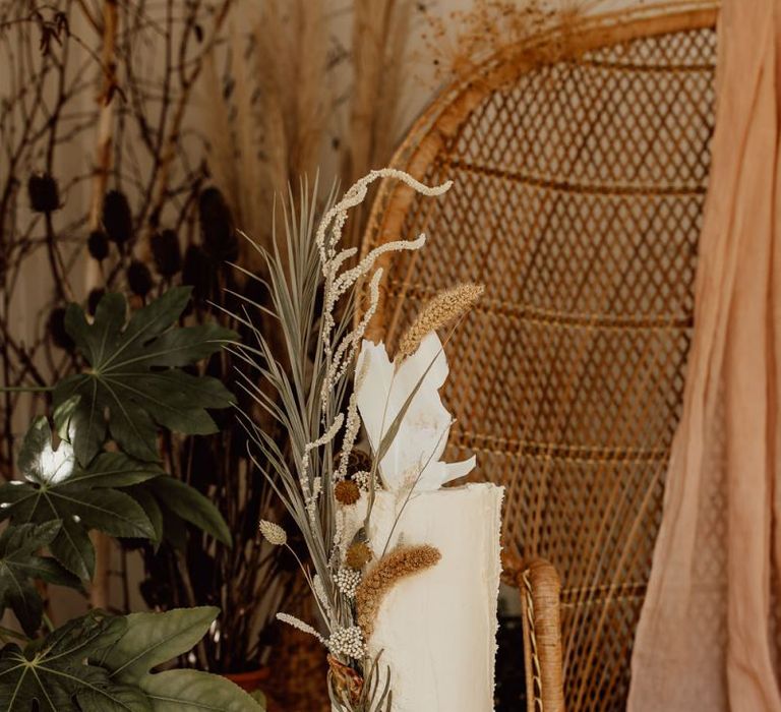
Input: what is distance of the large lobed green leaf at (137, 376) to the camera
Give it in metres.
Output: 1.617
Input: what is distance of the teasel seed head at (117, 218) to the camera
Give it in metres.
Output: 1.799
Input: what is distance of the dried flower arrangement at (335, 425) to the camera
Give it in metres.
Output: 1.315
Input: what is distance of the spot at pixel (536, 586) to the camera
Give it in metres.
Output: 1.548
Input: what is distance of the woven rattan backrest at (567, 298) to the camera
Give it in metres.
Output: 1.896
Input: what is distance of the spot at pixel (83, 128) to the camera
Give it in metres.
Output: 2.213
